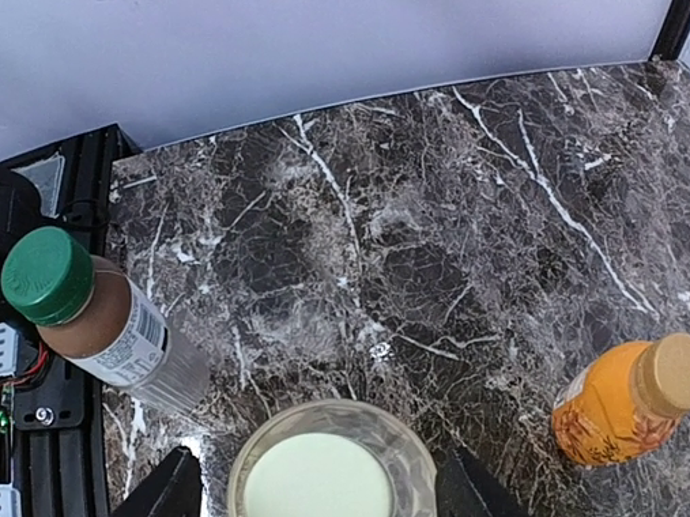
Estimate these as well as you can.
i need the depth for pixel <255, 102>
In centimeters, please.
47.2 centimeters
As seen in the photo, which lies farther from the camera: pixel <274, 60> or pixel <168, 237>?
pixel <274, 60>
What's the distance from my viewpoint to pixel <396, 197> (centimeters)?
37.8 centimeters
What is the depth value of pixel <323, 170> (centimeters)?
39.5 centimeters
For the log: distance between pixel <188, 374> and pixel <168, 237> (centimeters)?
14.1 centimeters
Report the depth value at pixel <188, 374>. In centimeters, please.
27.2 centimeters
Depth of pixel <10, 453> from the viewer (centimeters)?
27.6 centimeters
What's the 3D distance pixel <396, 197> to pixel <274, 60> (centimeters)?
19.3 centimeters
